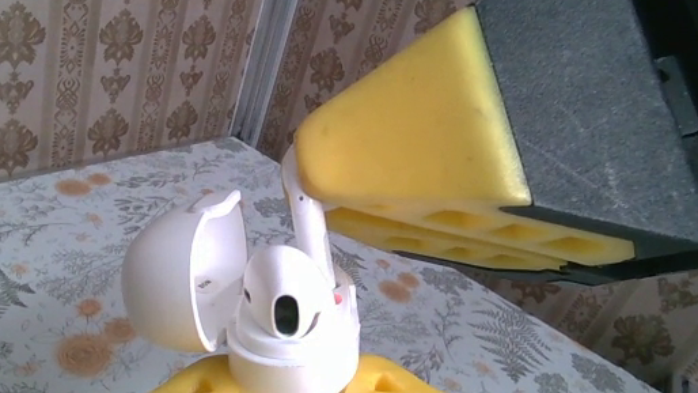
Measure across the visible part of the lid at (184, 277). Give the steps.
Actual size ~ 2.2 cm
Edges: (184, 207), (184, 350)
Apparent size = 350 - 207 = 143 px
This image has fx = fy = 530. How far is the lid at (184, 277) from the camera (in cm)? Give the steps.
Depth = focal length * actual size / apparent size = 530 * 2.2 / 143 = 8.2 cm
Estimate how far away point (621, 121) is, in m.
0.085
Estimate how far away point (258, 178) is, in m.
0.809
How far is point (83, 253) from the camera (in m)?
0.543
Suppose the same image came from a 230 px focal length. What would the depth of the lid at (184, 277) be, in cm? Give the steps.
Depth = focal length * actual size / apparent size = 230 * 2.2 / 143 = 3.5 cm
